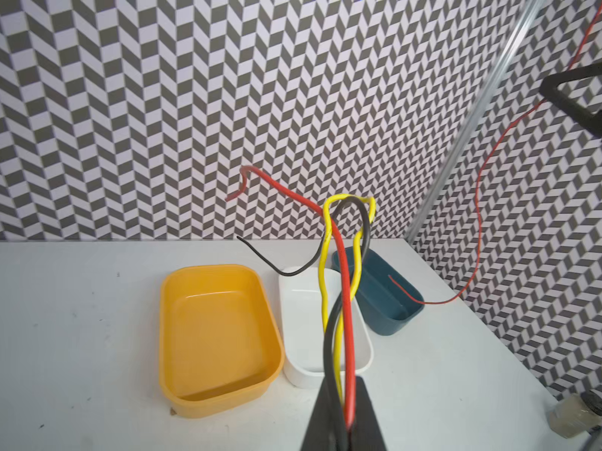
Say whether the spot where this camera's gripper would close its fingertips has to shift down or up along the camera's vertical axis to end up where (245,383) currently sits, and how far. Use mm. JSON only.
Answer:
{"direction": "down", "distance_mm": 188}

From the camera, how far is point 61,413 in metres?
0.350

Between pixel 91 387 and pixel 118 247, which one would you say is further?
pixel 118 247

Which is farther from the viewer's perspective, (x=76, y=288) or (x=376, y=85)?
(x=376, y=85)

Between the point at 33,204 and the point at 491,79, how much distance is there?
1182 mm

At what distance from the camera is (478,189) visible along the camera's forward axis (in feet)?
2.569

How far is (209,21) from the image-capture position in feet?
1.670

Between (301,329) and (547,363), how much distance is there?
689mm

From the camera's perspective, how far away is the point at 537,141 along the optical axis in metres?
0.645

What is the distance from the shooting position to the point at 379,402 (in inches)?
16.95

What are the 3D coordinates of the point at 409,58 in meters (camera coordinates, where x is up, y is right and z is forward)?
(0.398, 0.284, 0.648)

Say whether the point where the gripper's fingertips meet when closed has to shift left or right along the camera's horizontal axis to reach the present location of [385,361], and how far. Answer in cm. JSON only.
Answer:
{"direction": "right", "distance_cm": 16.9}

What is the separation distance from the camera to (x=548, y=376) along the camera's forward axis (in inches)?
22.94

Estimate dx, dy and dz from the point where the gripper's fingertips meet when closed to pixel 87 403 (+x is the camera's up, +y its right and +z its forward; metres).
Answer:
(-0.166, -0.294, 0.275)

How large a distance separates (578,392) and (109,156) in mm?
1194

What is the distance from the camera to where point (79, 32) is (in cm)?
47.8

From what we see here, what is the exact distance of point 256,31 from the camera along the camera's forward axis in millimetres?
535

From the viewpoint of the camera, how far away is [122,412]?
35.9 cm

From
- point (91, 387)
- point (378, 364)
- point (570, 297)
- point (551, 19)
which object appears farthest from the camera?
point (551, 19)

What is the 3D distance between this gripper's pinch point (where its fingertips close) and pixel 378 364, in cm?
48.3

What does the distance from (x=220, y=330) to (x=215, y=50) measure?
0.500 metres

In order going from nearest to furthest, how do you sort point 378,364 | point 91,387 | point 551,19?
point 91,387 < point 378,364 < point 551,19

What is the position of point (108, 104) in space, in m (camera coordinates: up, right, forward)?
(0.201, -0.342, 0.530)

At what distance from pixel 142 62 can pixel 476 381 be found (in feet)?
2.949

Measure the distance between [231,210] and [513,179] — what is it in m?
0.823

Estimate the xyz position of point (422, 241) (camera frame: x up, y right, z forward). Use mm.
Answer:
(-63, 502, 980)

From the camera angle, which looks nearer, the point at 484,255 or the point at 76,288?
the point at 76,288
